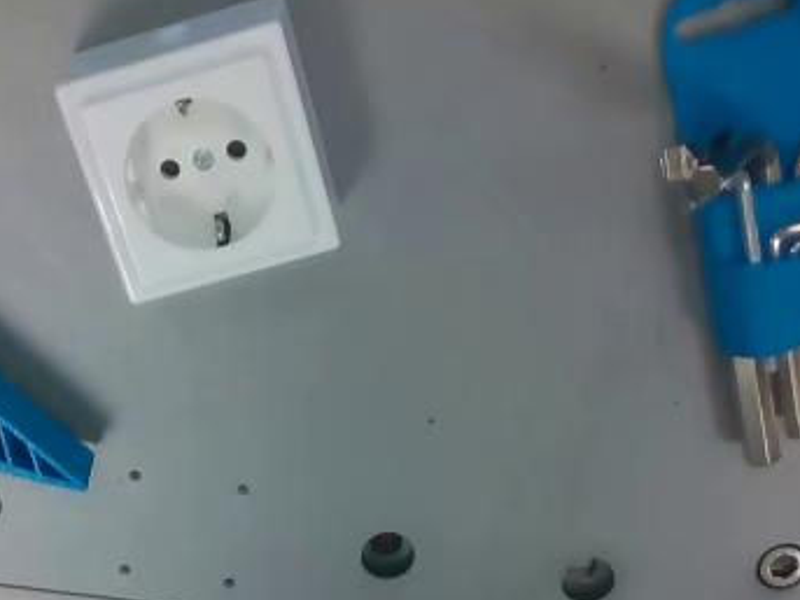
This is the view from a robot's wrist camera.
Q: Distance of the white socket at (192, 127) from the lens? A rough figure will do.
A: roughly 0.37 metres
Q: How wide is the white socket at (192, 127), for grasping purposes? A rough figure will do.
A: roughly 0.06 metres
